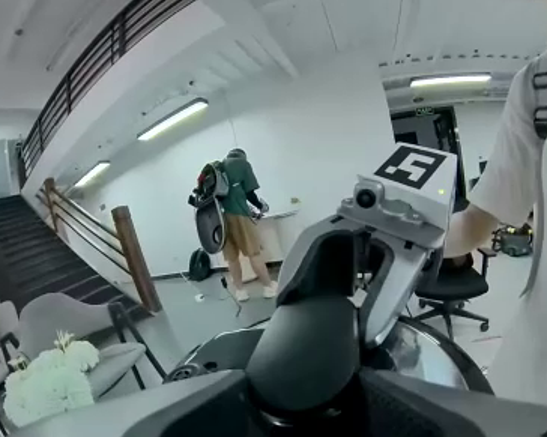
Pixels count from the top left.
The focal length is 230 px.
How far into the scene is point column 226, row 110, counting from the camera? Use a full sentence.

The range from the camera to point column 226, row 110 is 313.7 cm.

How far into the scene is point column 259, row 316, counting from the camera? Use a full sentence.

The range from the camera to point column 259, row 316 is 193.4 cm.

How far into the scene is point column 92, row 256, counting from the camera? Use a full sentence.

The range from the camera to point column 92, row 256 is 288.8 cm.

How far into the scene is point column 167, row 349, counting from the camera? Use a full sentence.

The range from the camera to point column 167, row 349 is 168.6 cm.

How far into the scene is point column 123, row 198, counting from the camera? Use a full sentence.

The range from the camera to point column 123, row 198 is 406.0 cm.

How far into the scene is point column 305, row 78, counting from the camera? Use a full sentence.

The range from the camera to point column 305, row 78 is 272.5 cm.

